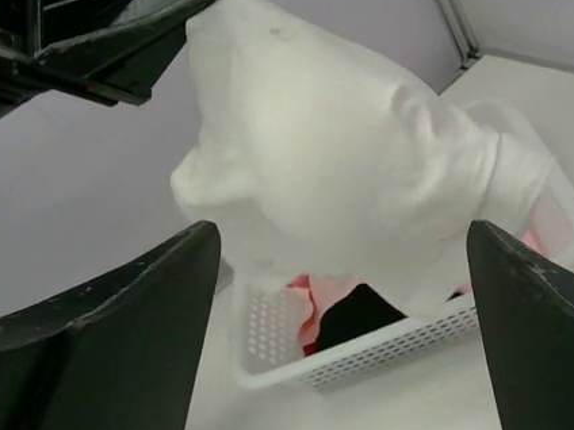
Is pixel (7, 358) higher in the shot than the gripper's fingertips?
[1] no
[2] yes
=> 1
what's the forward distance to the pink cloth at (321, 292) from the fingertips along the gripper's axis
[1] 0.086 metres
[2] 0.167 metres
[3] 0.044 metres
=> 2
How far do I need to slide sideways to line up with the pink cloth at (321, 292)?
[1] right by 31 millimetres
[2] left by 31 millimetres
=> 2
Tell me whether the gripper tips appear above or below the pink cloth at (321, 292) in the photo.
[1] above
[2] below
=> 1
